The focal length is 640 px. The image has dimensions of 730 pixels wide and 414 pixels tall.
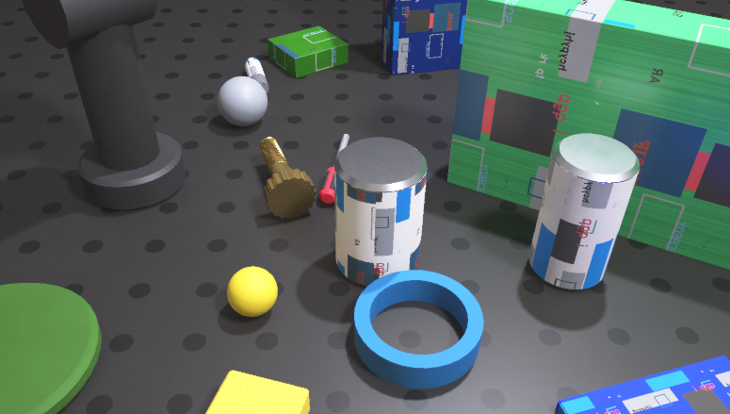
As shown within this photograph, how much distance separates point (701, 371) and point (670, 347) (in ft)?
0.11

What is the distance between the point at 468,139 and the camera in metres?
0.63

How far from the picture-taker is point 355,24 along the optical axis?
995 millimetres

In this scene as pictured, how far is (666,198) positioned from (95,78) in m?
0.51

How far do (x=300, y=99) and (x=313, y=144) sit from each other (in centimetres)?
10.6

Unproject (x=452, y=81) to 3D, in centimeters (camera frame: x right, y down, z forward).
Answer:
(11.6, -16.6, 85.0)

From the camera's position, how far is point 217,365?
19.15 inches

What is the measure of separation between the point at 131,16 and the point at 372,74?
0.38 metres

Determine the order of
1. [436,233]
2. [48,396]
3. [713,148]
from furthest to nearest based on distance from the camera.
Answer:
[436,233]
[713,148]
[48,396]

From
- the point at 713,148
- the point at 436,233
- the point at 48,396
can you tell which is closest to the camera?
the point at 48,396

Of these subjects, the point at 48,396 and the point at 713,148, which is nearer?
the point at 48,396

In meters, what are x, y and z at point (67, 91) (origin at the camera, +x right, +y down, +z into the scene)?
(-0.374, -0.144, 0.813)

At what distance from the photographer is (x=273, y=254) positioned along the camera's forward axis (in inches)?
22.96

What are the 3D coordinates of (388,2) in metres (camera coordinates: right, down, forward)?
(0.030, -0.263, 0.823)

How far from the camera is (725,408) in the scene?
0.45m

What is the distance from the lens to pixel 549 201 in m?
0.52

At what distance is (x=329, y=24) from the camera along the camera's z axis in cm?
99.1

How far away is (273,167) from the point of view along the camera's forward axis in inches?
25.02

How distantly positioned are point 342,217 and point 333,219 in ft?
0.35

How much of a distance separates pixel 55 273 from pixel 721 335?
0.56 m

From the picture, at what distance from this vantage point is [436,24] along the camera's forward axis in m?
0.83

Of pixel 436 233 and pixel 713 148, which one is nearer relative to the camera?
pixel 713 148
